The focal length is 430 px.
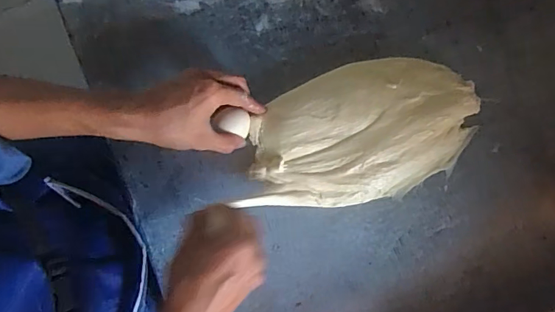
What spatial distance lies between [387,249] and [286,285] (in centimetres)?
12.6

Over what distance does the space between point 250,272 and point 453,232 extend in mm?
260

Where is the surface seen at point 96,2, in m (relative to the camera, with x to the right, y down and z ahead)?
(-0.223, -0.190, 0.546)

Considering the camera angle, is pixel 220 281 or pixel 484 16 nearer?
pixel 220 281

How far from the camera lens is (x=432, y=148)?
0.490 m

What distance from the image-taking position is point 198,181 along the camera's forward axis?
1.699 feet

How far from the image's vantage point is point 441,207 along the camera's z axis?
19.81 inches

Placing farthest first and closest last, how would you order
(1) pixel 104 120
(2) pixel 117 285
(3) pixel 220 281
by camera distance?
(2) pixel 117 285 > (1) pixel 104 120 > (3) pixel 220 281

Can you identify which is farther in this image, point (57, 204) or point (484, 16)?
point (484, 16)

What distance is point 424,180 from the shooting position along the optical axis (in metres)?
0.511

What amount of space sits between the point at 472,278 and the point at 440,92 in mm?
218

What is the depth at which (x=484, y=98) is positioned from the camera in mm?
519

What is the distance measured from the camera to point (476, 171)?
1.674 ft

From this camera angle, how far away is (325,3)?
1.752 feet

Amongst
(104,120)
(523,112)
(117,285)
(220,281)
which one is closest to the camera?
(220,281)

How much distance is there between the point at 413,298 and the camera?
493mm

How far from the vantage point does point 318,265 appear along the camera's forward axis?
503 millimetres

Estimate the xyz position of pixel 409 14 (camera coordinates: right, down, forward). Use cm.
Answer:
(16.2, -17.4, 53.1)

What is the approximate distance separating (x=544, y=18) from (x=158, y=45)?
1.544ft

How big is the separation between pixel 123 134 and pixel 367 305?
325mm

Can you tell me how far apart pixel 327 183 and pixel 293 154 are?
0.051 m

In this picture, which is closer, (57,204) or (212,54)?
(57,204)

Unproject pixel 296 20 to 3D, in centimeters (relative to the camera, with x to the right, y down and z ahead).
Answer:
(2.4, -16.6, 53.4)
